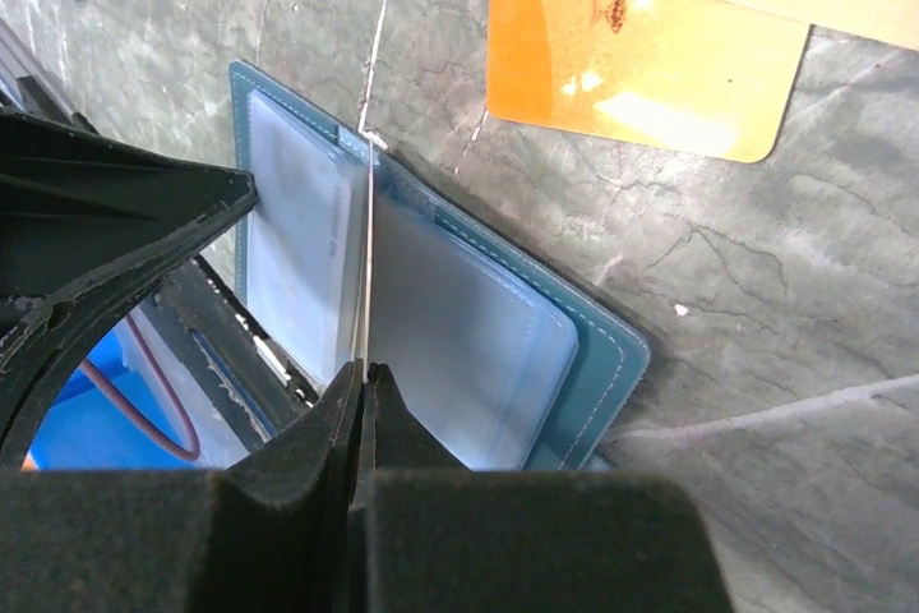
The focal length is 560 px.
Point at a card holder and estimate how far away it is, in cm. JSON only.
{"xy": [530, 422], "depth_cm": 13.8}
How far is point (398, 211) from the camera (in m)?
0.147
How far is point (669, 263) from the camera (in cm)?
10.2
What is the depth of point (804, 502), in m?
0.101
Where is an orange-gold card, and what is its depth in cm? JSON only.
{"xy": [665, 73], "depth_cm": 8.9}
